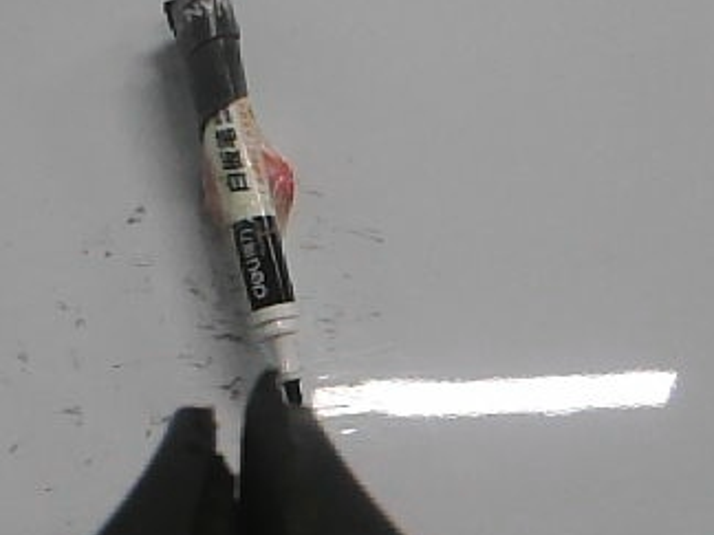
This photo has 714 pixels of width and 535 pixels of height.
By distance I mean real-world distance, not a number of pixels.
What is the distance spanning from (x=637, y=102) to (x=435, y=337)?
107mm

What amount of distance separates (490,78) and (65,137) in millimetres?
145

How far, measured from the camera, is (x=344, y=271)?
0.354 m

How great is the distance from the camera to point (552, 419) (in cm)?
35.2

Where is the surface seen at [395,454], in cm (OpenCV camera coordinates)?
(1.2, 5.9, 34.5)

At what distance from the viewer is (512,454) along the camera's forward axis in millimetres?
349

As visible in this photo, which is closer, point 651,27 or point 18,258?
point 18,258

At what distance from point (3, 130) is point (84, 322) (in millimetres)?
71

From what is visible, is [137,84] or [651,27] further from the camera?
[651,27]

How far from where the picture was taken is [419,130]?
0.366 m

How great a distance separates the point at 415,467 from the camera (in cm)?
34.4

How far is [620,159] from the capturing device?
0.371 metres

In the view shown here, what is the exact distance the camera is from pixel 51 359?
33.8cm

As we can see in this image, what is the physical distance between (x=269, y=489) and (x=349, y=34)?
283 mm

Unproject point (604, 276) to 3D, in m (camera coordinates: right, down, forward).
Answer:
(0.080, 0.003, 0.363)

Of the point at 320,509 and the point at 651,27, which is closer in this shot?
the point at 320,509

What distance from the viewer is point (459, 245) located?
359 mm

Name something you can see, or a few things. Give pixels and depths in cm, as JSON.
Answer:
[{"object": "capped marker", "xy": [243, 181], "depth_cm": 32.8}]
